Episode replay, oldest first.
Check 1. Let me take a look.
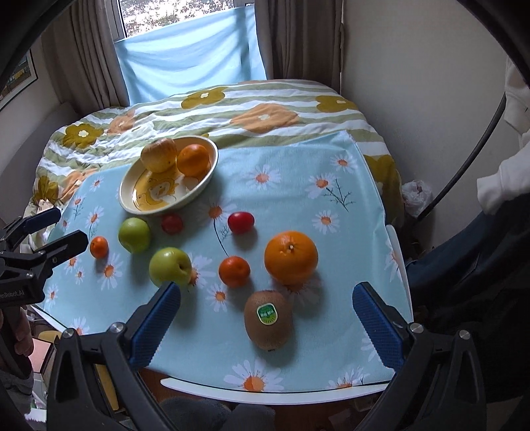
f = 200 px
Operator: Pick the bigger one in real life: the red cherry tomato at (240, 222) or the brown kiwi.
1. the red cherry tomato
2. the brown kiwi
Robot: 2
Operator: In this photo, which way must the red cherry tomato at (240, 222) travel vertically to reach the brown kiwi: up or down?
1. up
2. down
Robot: 2
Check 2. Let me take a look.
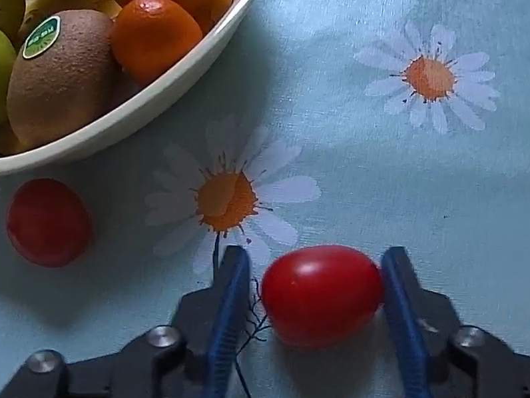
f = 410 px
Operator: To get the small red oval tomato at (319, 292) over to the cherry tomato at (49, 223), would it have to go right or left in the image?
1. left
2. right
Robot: 1
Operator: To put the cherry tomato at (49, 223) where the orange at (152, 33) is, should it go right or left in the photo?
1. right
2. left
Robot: 1
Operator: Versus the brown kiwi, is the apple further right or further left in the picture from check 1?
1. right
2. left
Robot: 2
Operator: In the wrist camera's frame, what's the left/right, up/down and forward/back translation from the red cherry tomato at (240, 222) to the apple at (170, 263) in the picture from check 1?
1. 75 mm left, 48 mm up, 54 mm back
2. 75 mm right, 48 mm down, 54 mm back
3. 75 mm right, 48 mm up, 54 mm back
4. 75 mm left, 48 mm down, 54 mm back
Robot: 4
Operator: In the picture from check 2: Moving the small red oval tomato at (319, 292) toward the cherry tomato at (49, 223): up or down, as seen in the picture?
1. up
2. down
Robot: 1
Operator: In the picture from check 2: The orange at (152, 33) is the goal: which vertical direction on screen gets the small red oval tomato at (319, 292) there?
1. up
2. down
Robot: 1
